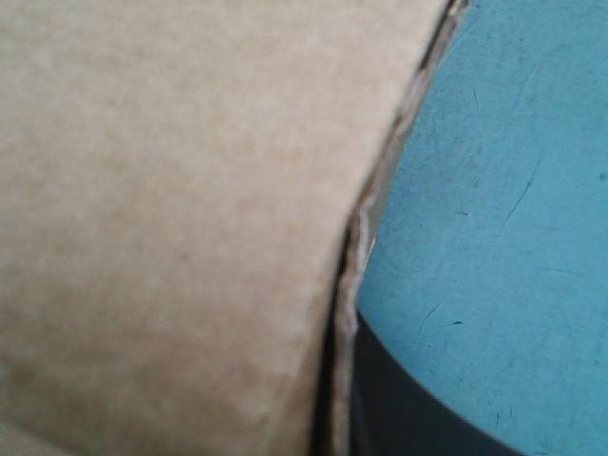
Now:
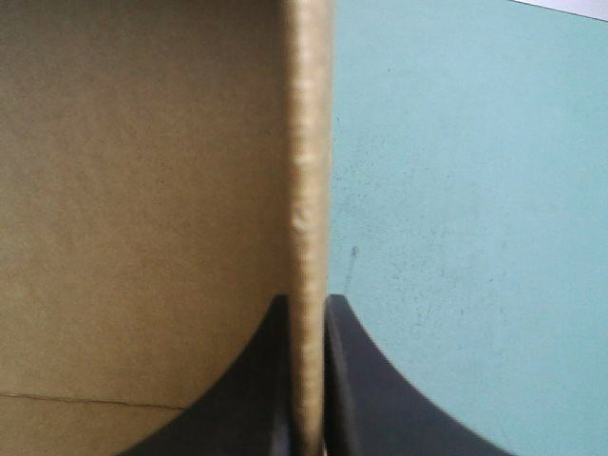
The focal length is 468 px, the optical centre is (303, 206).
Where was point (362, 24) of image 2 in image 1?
out of view
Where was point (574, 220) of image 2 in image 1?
out of view
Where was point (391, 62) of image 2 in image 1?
out of view
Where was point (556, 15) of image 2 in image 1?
out of view
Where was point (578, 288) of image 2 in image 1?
out of view
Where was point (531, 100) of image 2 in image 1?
out of view
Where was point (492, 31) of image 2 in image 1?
out of view
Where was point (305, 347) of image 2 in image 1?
moved
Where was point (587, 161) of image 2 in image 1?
out of view
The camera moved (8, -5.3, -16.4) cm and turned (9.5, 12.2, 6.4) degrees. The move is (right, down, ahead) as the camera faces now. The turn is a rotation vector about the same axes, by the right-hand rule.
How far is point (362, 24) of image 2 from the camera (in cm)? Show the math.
Match in image 1: out of view, so can't triangulate
Estimated depth ≈ 54.5 cm
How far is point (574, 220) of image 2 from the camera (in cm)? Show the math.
Match in image 1: out of view, so can't triangulate
Estimated depth ≈ 47.9 cm
